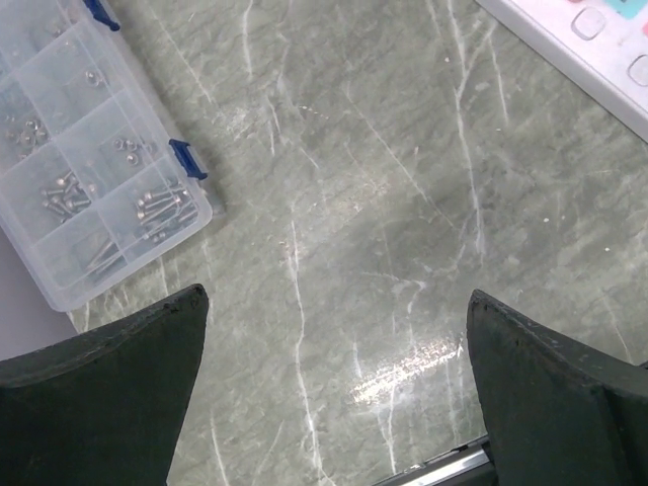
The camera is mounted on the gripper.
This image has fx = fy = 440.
Measured from the camera, the spot at pixel (x=247, y=224) is 32.6 centimeters away.
Comparing how far the spot at pixel (x=106, y=140) and the spot at pixel (x=541, y=447) are from the camera, the farther is the spot at pixel (x=106, y=140).
Measured point to point, the spot at pixel (x=282, y=77) and the spot at pixel (x=106, y=140) are 12.5 centimeters apart.
Measured in 3D, the distance from the spot at pixel (x=540, y=47) to the spot at pixel (x=64, y=100) is 31.1 centimeters.
